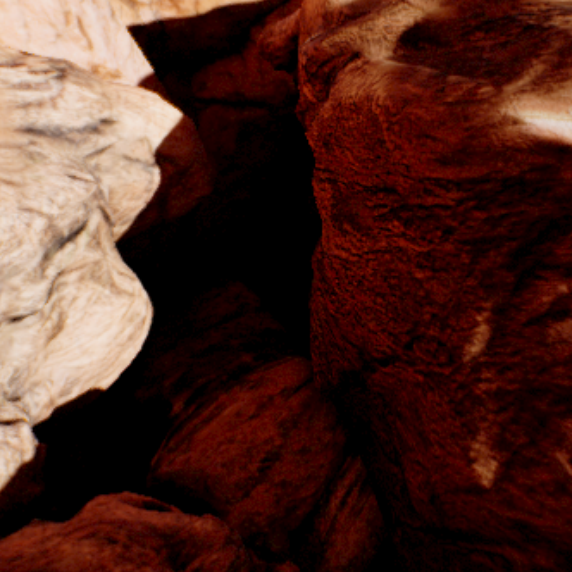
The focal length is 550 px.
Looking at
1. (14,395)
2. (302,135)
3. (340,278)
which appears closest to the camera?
(14,395)

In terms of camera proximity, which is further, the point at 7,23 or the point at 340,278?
the point at 7,23

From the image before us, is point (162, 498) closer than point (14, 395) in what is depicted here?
No

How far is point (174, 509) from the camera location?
1027 cm

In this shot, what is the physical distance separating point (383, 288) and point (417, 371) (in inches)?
65.2

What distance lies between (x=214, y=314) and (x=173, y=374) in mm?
2620

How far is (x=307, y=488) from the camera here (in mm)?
14344

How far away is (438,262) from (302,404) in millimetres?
7220

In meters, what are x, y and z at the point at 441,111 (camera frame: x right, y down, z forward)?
(2.57, -2.87, 8.57)

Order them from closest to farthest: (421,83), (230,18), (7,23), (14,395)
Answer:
(421,83)
(14,395)
(7,23)
(230,18)

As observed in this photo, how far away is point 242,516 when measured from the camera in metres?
14.1

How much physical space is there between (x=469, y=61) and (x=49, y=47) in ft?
35.1

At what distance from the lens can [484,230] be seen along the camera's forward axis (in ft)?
28.5

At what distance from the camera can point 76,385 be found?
471 inches

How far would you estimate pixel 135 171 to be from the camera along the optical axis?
12.5 meters

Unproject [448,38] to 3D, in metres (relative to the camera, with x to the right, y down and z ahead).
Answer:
(3.65, -5.53, 11.57)

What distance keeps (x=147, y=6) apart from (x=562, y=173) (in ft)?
76.4

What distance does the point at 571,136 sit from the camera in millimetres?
7617

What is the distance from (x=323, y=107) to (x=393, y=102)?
8.48 feet

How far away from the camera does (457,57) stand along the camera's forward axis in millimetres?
10608

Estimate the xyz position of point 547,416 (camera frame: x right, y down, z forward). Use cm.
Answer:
(419, 206, 850)

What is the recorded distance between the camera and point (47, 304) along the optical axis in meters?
10.7

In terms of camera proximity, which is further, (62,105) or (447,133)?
(62,105)
